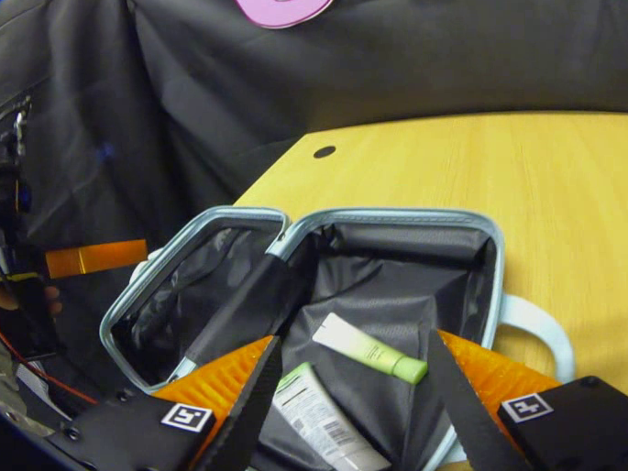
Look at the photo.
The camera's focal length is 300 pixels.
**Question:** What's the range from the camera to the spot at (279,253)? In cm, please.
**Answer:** The depth is 33.8 cm.

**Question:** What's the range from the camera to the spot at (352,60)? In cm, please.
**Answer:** The depth is 52.3 cm.

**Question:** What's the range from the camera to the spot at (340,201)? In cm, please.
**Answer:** The depth is 47.6 cm.

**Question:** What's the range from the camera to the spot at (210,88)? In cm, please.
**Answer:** The depth is 68.6 cm.

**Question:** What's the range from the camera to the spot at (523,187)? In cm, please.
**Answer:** The depth is 34.1 cm.

